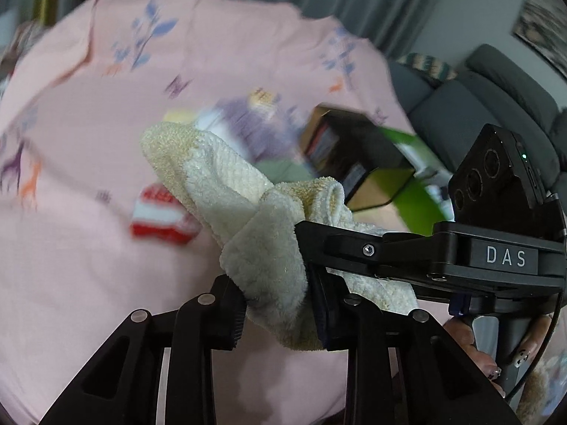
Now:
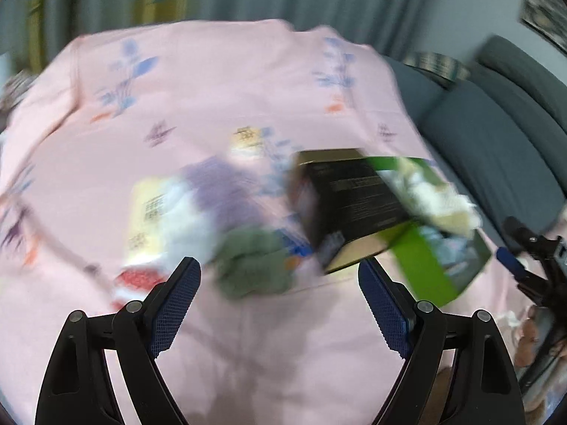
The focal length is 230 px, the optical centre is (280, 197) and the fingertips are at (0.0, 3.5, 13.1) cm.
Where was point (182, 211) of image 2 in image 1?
[217, 134]
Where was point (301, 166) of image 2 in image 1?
[317, 118]
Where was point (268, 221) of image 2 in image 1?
[292, 158]
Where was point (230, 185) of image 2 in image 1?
[260, 121]
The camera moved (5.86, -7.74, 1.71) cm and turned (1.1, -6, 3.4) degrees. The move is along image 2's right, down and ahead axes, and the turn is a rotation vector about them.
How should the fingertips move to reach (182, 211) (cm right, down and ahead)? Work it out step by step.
Same point in image 1: (217, 134)
Lens distortion: small
Without the rotation = (217, 134) rotated by (-1.1, 6, -3.4) degrees = (239, 143)
Disparity in y = 143 - 211 = -68 px
Pixels from centre = 143 - 197 = -54 px
Depth = (focal length * move down - pixels from centre * move ahead) / disparity = (230 * (-7.74) - (-54) * 1.71) / (-68) = (-1780.2 - (-92.34)) / (-68) = -1687.86 / (-68) = 24.8 cm
Right of the camera ~ -11.3 cm
Down from the camera ~ 1.6 cm
Offset = (right, down, depth) - fingertips = (-11.3, 1.6, 24.8) - (0.0, 3.5, 13.1) = (-11.3, -1.9, 11.7) cm
Between the fingers? no
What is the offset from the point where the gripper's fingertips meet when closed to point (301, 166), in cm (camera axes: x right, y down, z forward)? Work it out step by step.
Same point in image 1: (317, 118)
Lens distortion: too large to triangulate
Depth ~ 29.4 cm
Right of the camera = (x - centre x) * depth / focal length = (301 - 280) * 29.4 / 230 = 2.7 cm
Down from the camera = (y - centre y) * depth / focal length = (166 - 197) * 29.4 / 230 = -4.0 cm
Offset = (right, down, depth) - fingertips = (2.7, -4.0, 29.4) - (0.0, 3.5, 13.1) = (2.7, -7.5, 16.3) cm
Between the fingers? no
